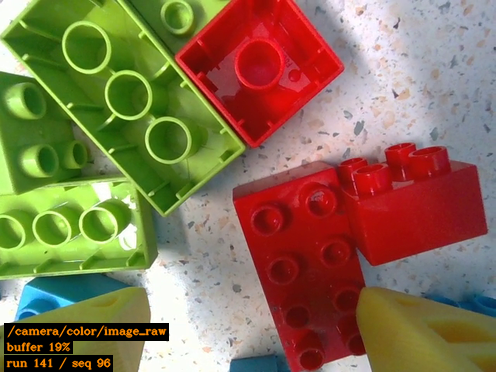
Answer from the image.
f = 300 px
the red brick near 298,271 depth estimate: 9 cm.
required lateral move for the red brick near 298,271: Right.
